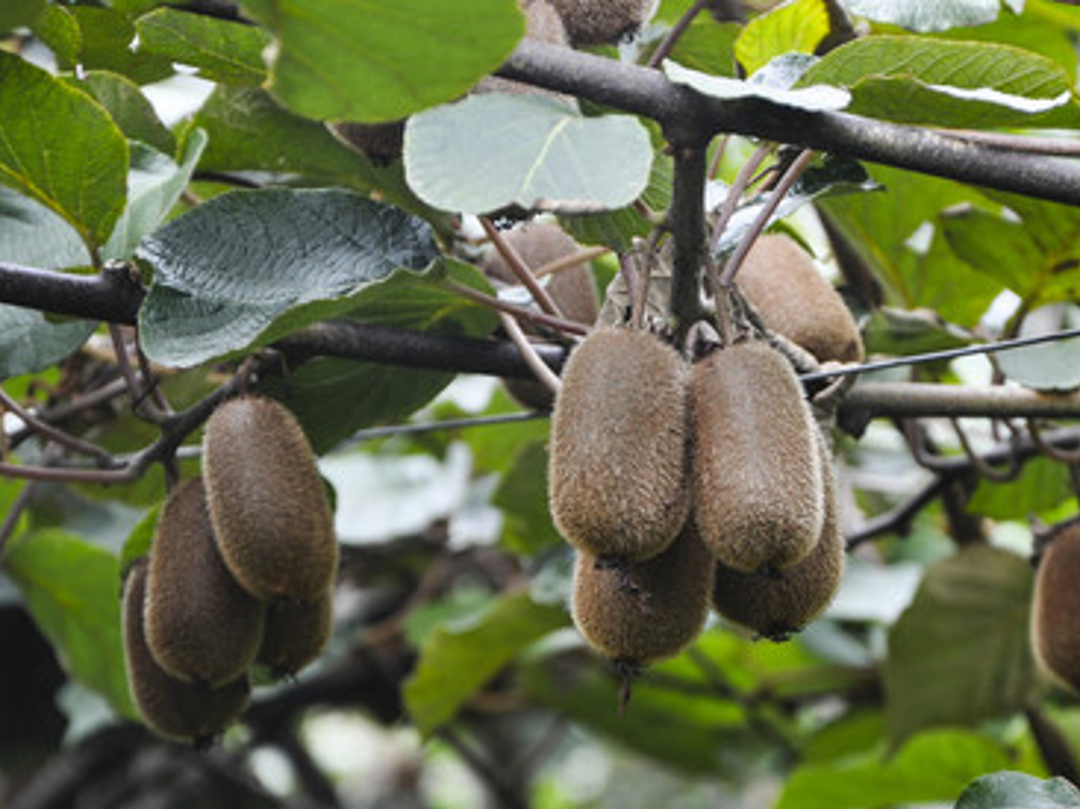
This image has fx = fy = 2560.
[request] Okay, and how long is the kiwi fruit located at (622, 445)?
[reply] I'd say 6.7 cm.
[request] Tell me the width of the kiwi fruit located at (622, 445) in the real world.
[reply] My estimate is 3.9 cm.
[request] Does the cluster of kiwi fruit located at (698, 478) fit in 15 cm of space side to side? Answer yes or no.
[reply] Yes
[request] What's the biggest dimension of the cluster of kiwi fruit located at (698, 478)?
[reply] It's 13.4 cm long.
